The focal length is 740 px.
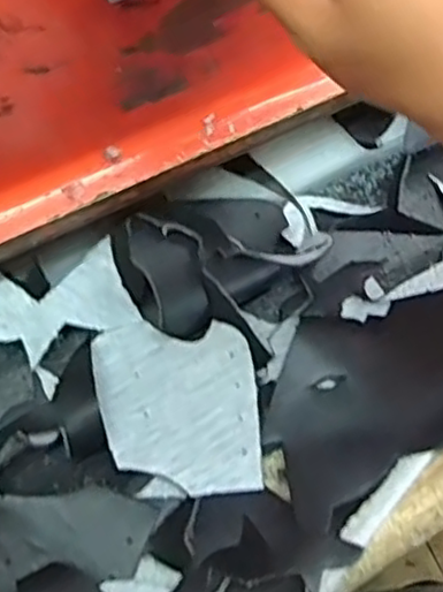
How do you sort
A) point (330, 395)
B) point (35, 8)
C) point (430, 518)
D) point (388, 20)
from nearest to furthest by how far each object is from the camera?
point (388, 20) → point (35, 8) → point (430, 518) → point (330, 395)

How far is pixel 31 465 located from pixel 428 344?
0.826 ft

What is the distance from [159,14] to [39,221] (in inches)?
5.28

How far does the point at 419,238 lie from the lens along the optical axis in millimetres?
512

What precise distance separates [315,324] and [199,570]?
0.162 m

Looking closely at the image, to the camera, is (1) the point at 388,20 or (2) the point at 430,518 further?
(2) the point at 430,518

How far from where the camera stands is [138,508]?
17.35 inches

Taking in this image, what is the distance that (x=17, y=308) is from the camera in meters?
0.456

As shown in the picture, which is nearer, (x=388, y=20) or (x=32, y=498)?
(x=388, y=20)

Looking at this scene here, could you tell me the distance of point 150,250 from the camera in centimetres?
45.5

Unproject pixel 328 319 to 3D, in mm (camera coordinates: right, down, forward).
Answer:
(71, 15, 488)

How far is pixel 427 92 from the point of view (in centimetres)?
24.3

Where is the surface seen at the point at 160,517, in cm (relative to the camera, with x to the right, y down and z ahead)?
(-3.3, 12.3, 44.0)

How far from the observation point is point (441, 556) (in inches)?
50.27

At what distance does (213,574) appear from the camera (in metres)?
0.413

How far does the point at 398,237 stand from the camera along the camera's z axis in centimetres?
51.2

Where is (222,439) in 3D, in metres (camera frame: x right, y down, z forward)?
(0.002, 0.083, 0.449)

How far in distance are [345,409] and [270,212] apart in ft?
0.439

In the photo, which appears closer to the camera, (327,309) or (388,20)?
(388,20)

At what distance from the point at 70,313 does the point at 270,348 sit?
0.125 meters

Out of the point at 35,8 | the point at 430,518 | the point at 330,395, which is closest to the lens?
the point at 35,8

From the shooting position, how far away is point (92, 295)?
1.535ft

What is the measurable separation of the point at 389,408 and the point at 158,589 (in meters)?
0.162
